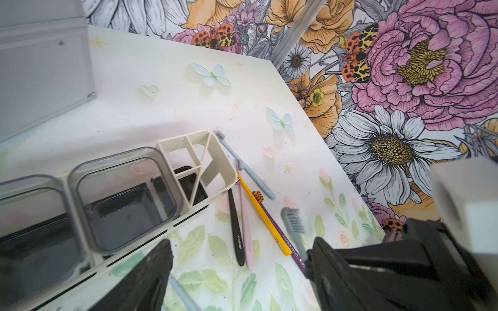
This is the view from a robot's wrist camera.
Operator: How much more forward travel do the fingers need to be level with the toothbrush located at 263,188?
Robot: about 237mm
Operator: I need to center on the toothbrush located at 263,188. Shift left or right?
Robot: right
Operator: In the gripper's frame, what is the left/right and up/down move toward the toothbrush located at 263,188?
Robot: right 42mm and down 148mm
